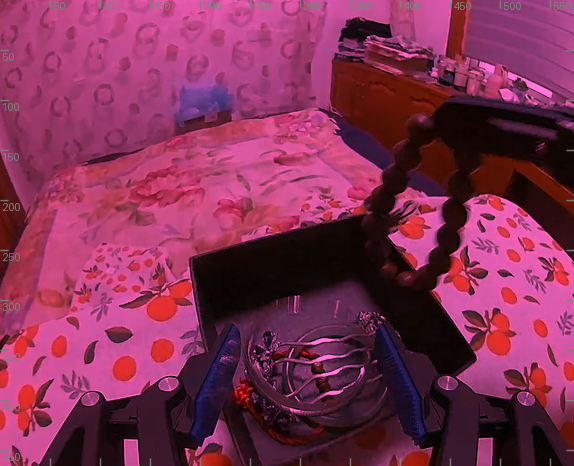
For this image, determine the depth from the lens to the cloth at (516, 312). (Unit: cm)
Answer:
19 cm
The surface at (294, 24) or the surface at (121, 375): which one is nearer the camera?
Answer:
the surface at (121, 375)
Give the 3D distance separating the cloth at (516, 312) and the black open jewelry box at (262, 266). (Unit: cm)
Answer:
23 cm
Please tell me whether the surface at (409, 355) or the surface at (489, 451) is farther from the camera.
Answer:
the surface at (489, 451)
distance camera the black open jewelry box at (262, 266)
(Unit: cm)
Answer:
19 cm
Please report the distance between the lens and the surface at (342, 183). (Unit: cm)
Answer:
87 cm
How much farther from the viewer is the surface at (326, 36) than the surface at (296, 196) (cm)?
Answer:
94 cm
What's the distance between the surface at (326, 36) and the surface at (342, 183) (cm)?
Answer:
160 cm
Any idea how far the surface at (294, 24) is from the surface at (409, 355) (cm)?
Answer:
210 cm
